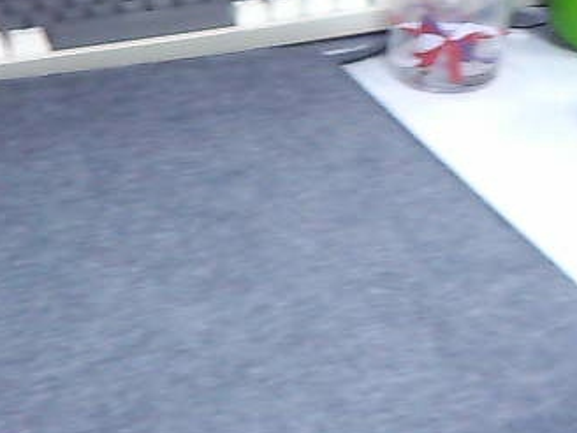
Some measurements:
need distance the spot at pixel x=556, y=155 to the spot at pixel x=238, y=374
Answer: 26.2 cm
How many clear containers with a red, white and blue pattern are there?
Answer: Just one.
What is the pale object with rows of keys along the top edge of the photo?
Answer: It looks like a computer keyboard.
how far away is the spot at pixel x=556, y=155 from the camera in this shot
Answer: 45.3 cm
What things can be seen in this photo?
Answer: There is a grey mat, a white surface, part of a keyboard, a clear container with a red, white and blue pattern, and a bit of something green.
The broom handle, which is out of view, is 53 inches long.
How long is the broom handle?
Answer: 53 inches.
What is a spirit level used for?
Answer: A spirit level is used to check whether a surface is perfectly horizontal or vertical.
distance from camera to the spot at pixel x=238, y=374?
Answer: 27.2 cm
